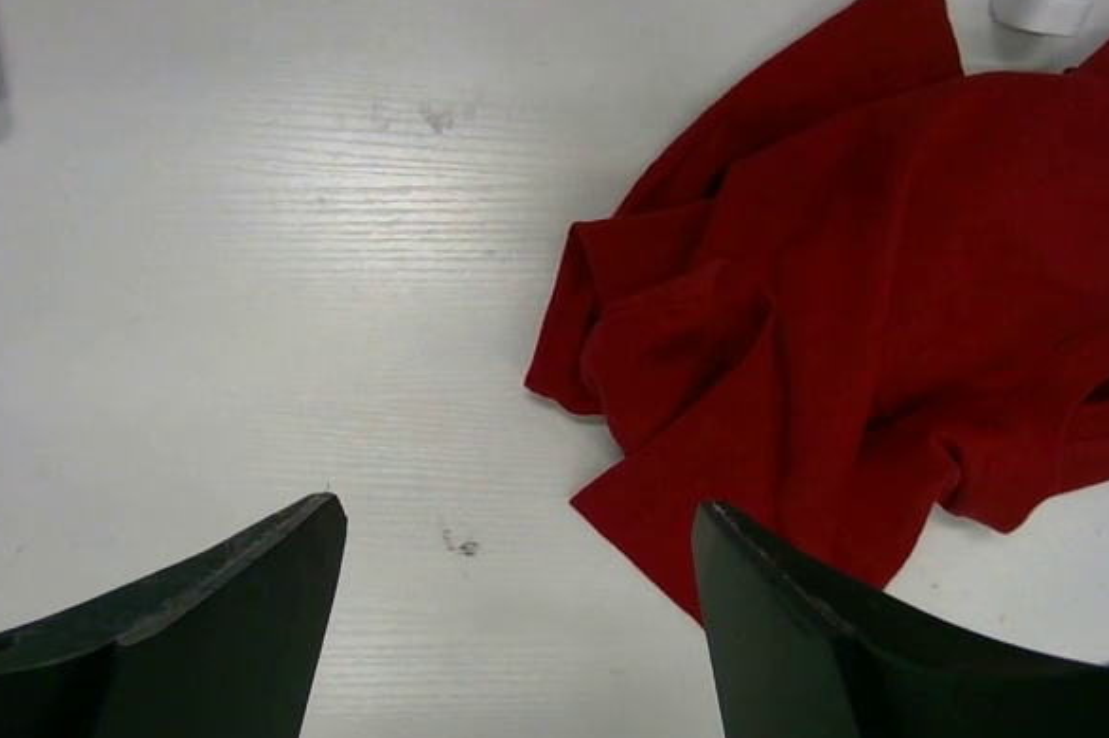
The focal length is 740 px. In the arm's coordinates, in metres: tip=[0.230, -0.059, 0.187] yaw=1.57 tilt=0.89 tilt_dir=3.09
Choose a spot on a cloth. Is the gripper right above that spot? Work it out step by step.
Cloth: pixel (862, 311)
Spot straight below the gripper: (503, 469)
Offset right in the picture ≈ 0.137 m
Offset up in the picture ≈ 0.064 m
Picture right, in the arm's axes = (cos(yaw), sin(yaw)) = (cos(1.57), sin(1.57)) = (0.001, 1.000)
Picture up, in the arm's axes = (-sin(yaw), cos(yaw)) = (-1.000, 0.001)
Move = offset right × picture right + offset up × picture up = 0.137 × (0.001, 1.000) + 0.064 × (-1.000, 0.001) = (-0.064, 0.137) m
Target = tip + move = (0.230, -0.059) + (-0.064, 0.137) = (0.166, 0.078) m
Distance to move = √((-0.064)² + 0.137²) = 0.151 m
Lined up (within 0.02 m)? 0.151 ≥ 0.02, so no
